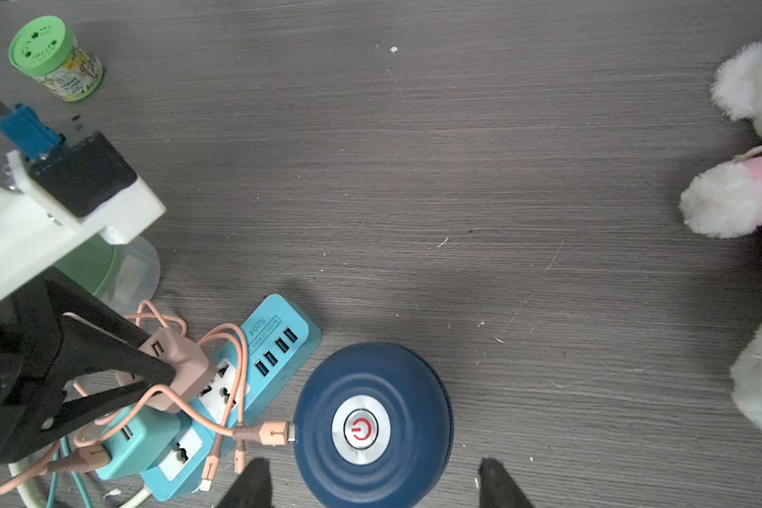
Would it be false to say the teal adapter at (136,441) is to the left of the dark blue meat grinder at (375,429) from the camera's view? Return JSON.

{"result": "no"}

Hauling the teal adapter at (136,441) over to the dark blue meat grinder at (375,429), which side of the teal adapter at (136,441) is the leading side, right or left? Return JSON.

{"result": "right"}

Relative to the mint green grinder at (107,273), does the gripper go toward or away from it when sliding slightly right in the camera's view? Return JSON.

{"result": "away from"}

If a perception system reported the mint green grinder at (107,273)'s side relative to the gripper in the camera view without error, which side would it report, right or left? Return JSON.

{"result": "left"}

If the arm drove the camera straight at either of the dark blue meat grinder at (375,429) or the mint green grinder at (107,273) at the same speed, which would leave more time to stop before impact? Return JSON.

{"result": "the mint green grinder"}

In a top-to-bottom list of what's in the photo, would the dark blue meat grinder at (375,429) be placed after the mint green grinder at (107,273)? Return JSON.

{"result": "yes"}

